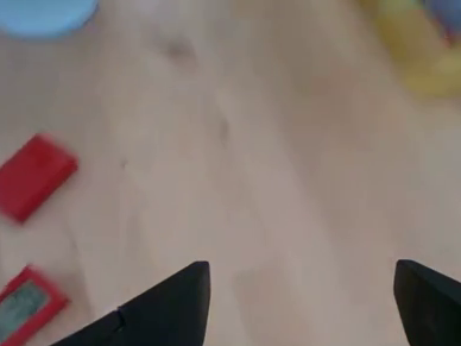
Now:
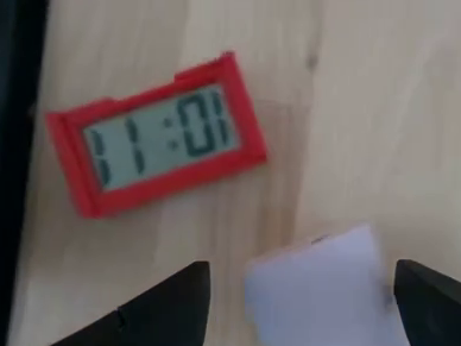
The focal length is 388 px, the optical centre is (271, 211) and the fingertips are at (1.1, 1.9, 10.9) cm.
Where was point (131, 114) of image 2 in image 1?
out of view
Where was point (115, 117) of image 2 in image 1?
out of view
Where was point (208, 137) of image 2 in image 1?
[34, 304]
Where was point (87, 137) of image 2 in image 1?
out of view
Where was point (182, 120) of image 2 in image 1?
[17, 303]
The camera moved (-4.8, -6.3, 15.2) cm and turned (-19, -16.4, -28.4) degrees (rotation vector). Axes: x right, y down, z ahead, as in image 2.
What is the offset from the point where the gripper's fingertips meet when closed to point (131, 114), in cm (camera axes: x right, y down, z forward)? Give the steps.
Same point in image 1: out of view, so can't triangulate
Depth by eye ≈ 12.2 cm
Right of the camera = (x - centre x) × depth / focal length = (131 - 271) × 12.2 / 388 = -4.4 cm
Down from the camera = (y - centre y) × depth / focal length = (114 - 211) × 12.2 / 388 = -3.0 cm
Offset = (right, down, depth) - fingertips = (-4.4, -3.0, 12.2) - (1.1, 1.9, 10.9) = (-5.5, -4.9, 1.3) cm
If I closed now, would that point be between the fingertips? no
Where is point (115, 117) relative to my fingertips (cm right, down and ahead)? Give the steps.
Same point in image 1: out of view, so can't triangulate
Depth by eye ≈ 12.2 cm
Right of the camera = (x - centre x) × depth / focal length = (115 - 271) × 12.2 / 388 = -4.9 cm
Down from the camera = (y - centre y) × depth / focal length = (117 - 211) × 12.2 / 388 = -3.0 cm
Offset = (right, down, depth) - fingertips = (-4.9, -3.0, 12.2) - (1.1, 1.9, 10.9) = (-6.0, -4.9, 1.3) cm
If I closed now, would that point be between the fingertips? no
